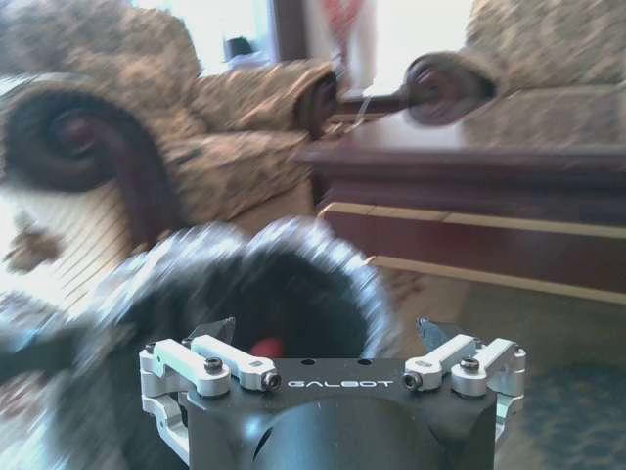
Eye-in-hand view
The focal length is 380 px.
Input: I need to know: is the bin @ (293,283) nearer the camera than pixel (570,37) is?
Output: yes
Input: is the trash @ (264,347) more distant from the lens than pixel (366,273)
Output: yes
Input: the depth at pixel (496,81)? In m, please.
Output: 1.61 meters
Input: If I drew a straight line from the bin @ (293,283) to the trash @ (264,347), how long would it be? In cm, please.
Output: 8 centimeters
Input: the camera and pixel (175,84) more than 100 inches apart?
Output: no
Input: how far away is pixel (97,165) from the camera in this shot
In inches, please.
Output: 31 inches
